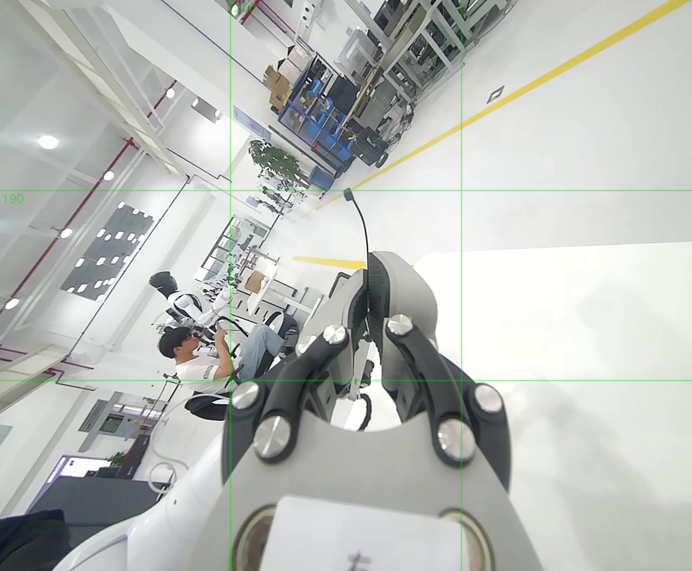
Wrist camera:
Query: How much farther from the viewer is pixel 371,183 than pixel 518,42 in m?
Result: 1.38
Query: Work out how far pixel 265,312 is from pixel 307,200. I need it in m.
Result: 3.78
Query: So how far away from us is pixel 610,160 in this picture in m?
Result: 1.07
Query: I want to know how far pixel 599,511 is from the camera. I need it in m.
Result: 0.22
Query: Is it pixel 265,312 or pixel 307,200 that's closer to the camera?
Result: pixel 265,312
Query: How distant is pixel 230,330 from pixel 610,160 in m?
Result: 3.16
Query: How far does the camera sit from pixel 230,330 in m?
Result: 2.55
